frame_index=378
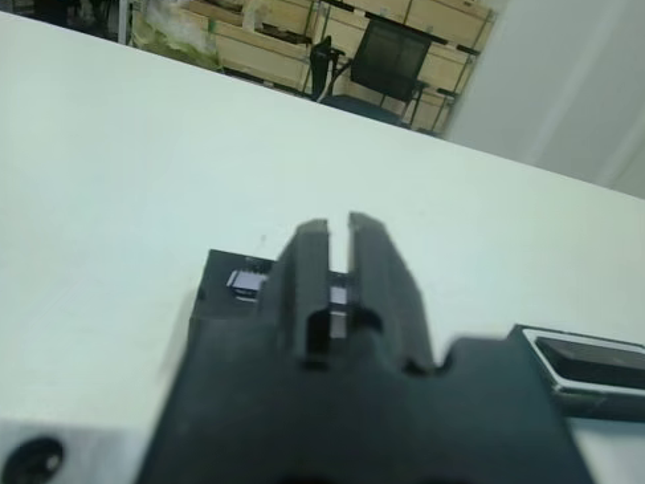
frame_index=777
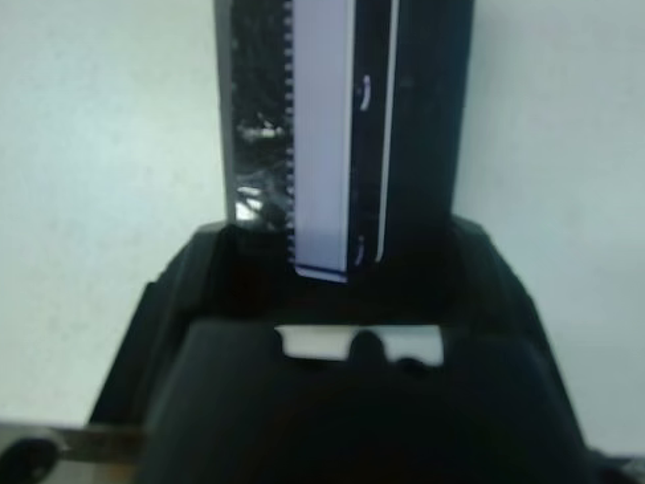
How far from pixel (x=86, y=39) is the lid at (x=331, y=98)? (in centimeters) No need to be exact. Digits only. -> 10
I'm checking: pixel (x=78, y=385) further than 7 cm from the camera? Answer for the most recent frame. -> yes
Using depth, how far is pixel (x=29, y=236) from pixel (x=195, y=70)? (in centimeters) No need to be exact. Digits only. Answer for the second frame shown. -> 8
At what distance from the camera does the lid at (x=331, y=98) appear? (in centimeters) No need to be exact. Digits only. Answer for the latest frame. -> 8
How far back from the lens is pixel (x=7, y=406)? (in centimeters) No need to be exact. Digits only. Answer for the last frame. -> 13
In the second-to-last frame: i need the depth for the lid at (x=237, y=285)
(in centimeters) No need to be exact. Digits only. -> 19
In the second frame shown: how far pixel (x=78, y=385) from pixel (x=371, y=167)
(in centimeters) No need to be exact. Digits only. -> 12
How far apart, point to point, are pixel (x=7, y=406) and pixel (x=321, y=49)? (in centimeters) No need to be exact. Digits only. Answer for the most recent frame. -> 15
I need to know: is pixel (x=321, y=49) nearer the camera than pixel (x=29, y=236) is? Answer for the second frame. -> yes
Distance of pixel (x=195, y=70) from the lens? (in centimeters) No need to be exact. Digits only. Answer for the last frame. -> 14
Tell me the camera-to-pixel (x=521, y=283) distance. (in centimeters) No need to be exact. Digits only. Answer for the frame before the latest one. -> 34
